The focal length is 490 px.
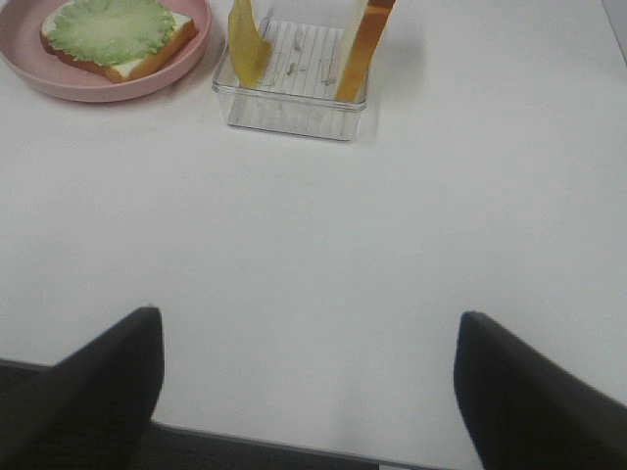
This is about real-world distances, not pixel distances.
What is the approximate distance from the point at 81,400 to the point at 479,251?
0.35m

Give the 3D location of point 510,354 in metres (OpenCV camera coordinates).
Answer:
(0.039, 0.027, 0.097)

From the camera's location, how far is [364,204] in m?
0.41

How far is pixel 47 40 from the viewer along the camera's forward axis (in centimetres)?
47.1

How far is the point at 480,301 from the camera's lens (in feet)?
1.18

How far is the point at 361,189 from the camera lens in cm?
41.5

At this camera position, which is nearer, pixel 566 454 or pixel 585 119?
pixel 566 454

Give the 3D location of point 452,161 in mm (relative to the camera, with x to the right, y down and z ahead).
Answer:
(123, -51, 437)

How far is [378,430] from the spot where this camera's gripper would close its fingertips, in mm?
217

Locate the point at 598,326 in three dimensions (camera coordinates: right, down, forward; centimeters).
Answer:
(20.3, 7.7, 35.3)

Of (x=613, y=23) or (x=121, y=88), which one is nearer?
(x=121, y=88)

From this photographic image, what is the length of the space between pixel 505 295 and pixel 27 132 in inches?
16.50

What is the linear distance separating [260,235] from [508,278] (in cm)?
19.3

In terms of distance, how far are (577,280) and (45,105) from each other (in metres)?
0.48

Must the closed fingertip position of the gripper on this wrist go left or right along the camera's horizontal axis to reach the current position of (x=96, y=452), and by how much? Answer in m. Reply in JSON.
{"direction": "left", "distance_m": 0.037}

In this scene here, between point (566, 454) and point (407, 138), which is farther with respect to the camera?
point (407, 138)

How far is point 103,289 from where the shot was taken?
0.35 metres

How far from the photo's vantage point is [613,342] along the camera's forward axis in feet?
1.14

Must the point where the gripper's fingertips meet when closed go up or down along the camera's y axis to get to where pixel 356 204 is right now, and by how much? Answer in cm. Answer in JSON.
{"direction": "up", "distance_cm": 4.3}

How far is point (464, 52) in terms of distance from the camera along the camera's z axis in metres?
0.52

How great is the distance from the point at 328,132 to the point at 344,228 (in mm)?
100

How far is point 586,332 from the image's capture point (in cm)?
35.1

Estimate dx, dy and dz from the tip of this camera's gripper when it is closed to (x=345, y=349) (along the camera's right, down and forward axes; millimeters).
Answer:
(21, 58, 215)

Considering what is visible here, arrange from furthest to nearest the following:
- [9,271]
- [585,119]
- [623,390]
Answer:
[585,119]
[9,271]
[623,390]

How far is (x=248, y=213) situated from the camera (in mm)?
395

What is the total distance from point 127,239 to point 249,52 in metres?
0.21

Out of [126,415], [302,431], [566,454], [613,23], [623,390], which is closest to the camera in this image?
[566,454]
